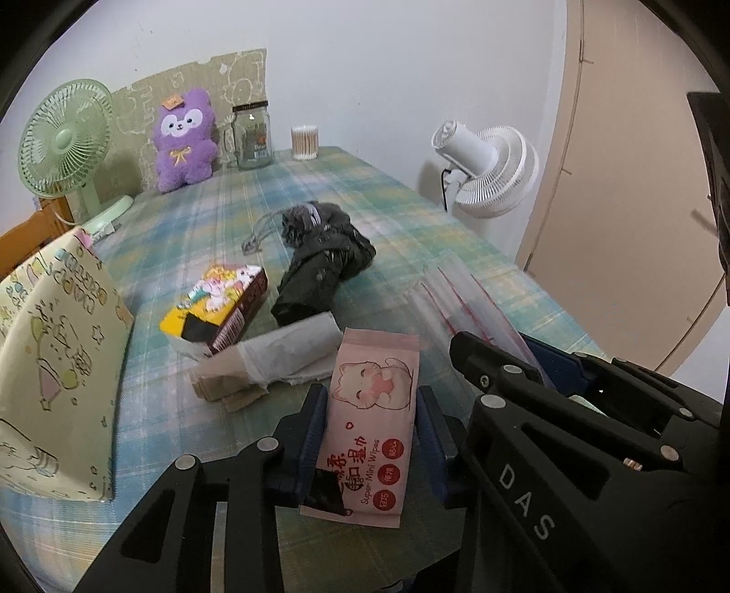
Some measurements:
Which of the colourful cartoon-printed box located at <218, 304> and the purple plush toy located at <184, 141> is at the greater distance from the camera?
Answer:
The purple plush toy.
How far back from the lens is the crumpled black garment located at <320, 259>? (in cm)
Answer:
18.5 cm.
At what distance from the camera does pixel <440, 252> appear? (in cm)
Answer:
25.7 cm.
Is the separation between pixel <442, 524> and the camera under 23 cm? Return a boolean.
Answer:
True
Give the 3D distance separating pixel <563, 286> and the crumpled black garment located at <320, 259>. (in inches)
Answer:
46.9 in.
